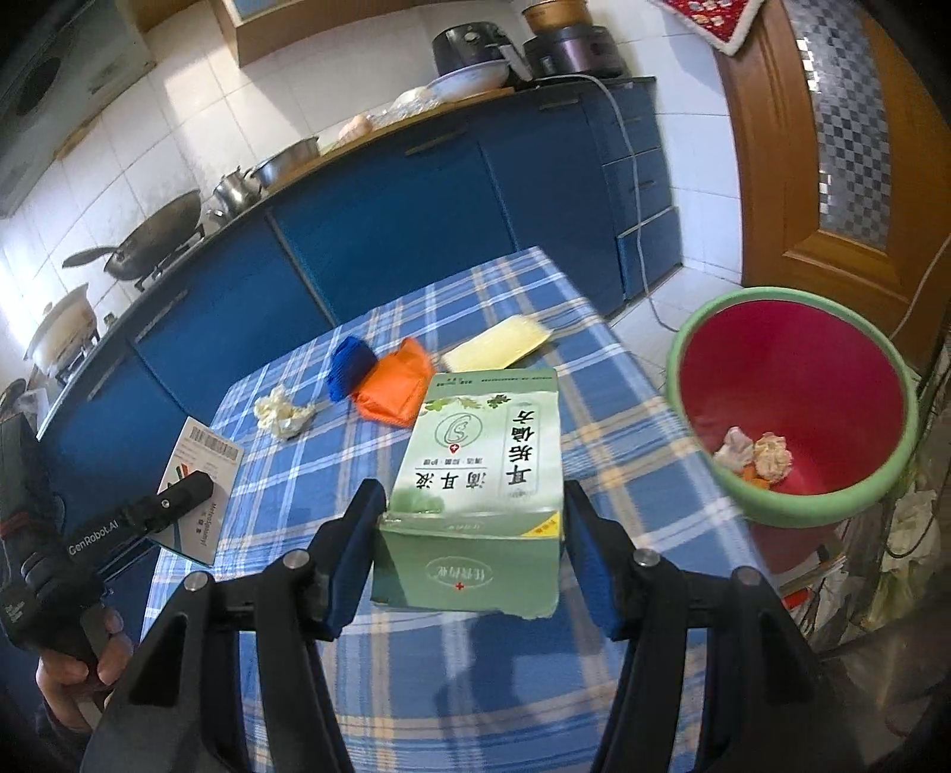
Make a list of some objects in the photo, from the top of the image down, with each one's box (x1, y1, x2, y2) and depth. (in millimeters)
- metal pot: [250, 137, 320, 189], 689 mm
- metal pot: [212, 167, 263, 219], 753 mm
- blue cloth: [146, 249, 759, 773], 144 mm
- yellow sponge: [442, 315, 552, 372], 299 mm
- blue cloth: [327, 335, 378, 403], 309 mm
- orange cloth: [351, 338, 435, 428], 298 mm
- crumpled white paper: [253, 384, 316, 439], 325 mm
- crumpled white paper: [713, 426, 754, 473], 380 mm
- crumpled white paper: [753, 432, 792, 484], 347 mm

